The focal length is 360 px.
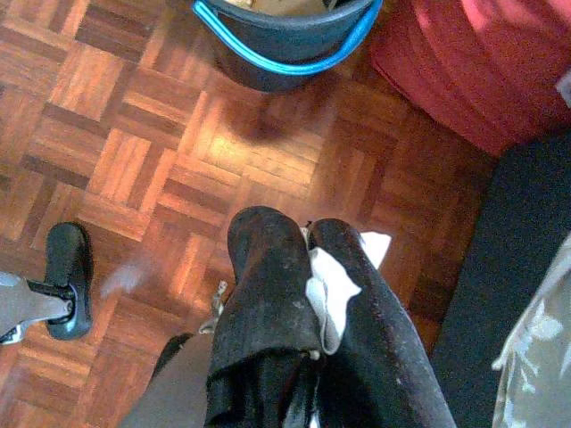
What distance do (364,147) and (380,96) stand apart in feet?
0.329

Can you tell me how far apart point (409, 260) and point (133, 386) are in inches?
21.30

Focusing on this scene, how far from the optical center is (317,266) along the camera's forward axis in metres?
0.069

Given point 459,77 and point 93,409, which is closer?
point 459,77

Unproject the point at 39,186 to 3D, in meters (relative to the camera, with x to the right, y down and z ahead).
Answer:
(-0.425, -0.043, 0.626)

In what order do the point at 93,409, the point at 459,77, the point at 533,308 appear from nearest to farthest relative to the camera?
the point at 533,308, the point at 459,77, the point at 93,409

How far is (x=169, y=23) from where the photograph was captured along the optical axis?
64.0 centimetres

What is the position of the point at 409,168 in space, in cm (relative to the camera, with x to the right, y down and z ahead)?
(23.4, -7.9, 66.7)

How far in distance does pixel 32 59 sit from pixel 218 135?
34.8 centimetres

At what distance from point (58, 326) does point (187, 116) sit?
1.363ft

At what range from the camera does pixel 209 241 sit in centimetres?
63.9

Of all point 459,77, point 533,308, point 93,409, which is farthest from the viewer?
point 93,409

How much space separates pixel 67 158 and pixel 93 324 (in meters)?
0.294

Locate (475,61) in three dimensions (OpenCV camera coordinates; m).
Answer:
(0.251, -0.196, 0.465)

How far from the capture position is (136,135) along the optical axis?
2.083ft

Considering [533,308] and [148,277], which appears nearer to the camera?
[533,308]

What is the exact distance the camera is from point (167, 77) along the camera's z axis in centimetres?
63.3

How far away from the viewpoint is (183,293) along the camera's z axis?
63.6 centimetres

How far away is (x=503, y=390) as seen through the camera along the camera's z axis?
430mm

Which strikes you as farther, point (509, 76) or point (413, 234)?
point (413, 234)

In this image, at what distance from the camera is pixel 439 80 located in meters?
0.552

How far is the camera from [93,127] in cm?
62.8

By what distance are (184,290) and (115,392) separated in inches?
8.35
